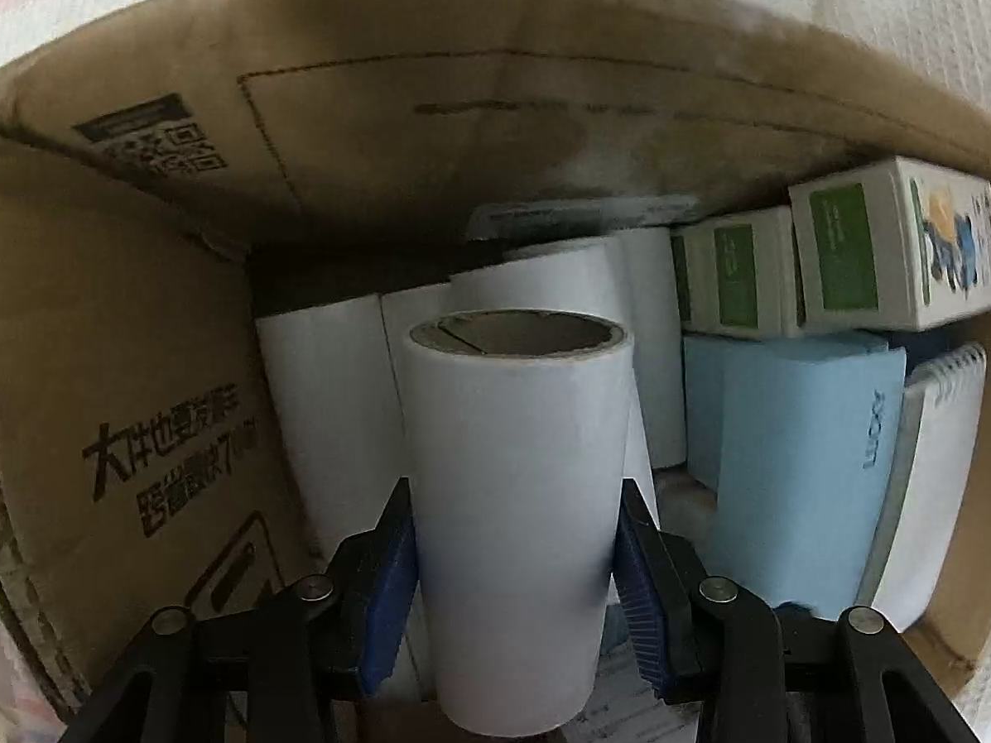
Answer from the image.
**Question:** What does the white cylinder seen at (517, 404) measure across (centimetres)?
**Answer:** Roughly 4.0 centimetres.

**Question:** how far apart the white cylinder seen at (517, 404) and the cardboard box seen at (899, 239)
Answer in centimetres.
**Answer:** Roughly 11.4 centimetres.

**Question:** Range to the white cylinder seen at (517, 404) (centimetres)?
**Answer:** Roughly 8.5 centimetres.

